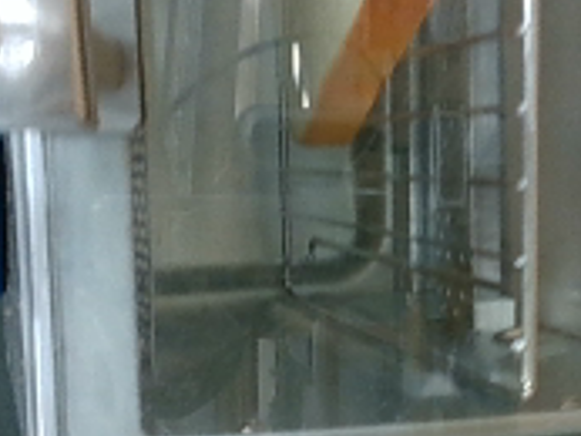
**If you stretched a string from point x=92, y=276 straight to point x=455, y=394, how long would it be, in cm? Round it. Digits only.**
10

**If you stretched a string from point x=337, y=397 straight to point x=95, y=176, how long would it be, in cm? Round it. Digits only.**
9

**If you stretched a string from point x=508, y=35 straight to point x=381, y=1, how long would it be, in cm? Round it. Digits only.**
4

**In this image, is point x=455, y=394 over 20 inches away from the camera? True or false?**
False.

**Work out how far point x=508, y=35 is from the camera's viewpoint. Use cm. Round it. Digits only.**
25

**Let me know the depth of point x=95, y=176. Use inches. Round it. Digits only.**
9

